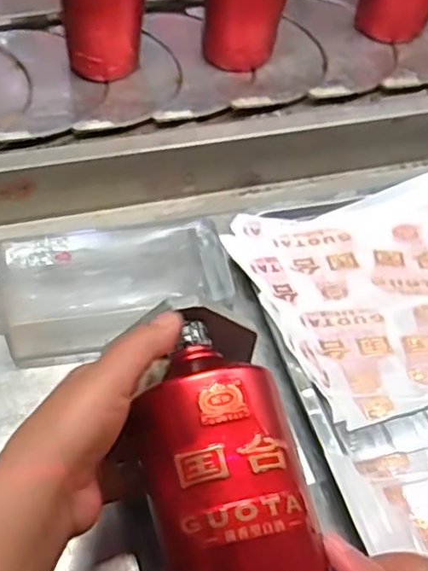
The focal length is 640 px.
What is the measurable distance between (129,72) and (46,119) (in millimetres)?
112

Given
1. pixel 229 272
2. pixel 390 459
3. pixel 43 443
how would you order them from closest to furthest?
pixel 43 443 < pixel 390 459 < pixel 229 272

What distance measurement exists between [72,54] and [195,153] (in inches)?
6.69

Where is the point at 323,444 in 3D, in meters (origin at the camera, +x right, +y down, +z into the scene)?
(0.073, 0.110, 0.450)

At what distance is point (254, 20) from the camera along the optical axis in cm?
66.2

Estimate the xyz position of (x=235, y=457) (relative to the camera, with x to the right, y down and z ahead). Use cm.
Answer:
(1.0, 8.3, 31.0)

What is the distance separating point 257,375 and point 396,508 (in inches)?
6.29

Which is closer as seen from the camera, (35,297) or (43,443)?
(43,443)

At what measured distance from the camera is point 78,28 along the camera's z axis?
2.039 ft

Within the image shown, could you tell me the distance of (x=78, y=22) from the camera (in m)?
0.62

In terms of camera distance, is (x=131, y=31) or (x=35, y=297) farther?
(x=131, y=31)

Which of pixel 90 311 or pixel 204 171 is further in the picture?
pixel 204 171

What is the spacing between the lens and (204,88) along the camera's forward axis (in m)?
0.67

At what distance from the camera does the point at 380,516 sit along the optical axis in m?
0.42

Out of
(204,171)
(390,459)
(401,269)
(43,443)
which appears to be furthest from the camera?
(204,171)

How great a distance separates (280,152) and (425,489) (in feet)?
1.13

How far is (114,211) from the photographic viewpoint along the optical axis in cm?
63.1

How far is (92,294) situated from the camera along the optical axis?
1.549ft

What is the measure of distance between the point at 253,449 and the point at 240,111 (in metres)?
0.43

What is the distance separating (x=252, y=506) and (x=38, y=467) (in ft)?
0.33

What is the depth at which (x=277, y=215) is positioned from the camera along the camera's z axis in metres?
0.58

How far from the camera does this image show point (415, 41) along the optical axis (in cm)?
76.5

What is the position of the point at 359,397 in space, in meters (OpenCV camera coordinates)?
(0.105, 0.083, 0.489)
